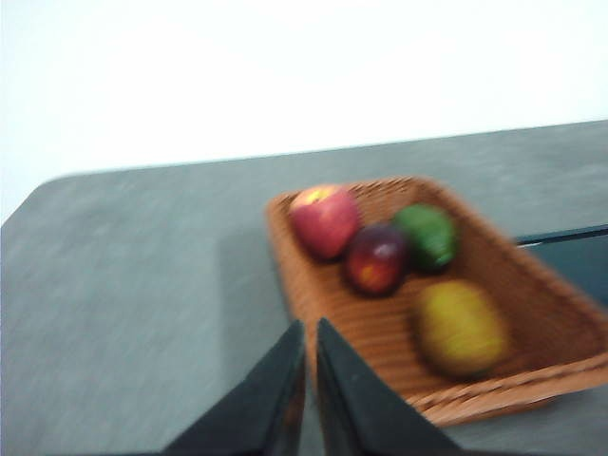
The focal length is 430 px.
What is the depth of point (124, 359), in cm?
34.7
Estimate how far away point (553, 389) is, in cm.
23.4
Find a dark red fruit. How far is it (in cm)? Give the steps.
Position in the image: (378, 259)
Edges: (376, 224), (376, 295)
Apparent size = 295 - 224 = 71 px
Actual size ≈ 6.2 cm
Depth = focal length * actual size / apparent size = 430 * 6.2 / 71 = 37.5 cm
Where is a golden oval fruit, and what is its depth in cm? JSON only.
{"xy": [462, 329], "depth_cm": 28.7}
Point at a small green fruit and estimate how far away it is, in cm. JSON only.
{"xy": [427, 235], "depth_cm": 38.9}
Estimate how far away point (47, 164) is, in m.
0.68
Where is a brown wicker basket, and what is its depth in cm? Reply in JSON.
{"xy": [561, 332], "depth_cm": 29.6}
